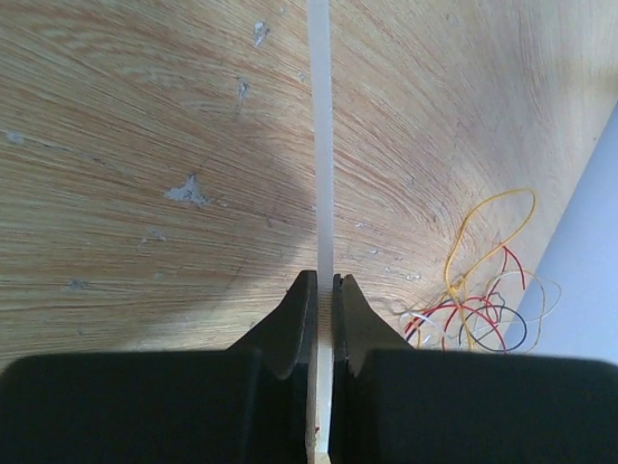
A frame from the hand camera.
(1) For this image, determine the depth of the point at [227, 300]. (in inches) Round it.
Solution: approximately 5 inches
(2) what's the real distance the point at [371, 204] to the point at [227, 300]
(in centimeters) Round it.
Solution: approximately 8 centimeters
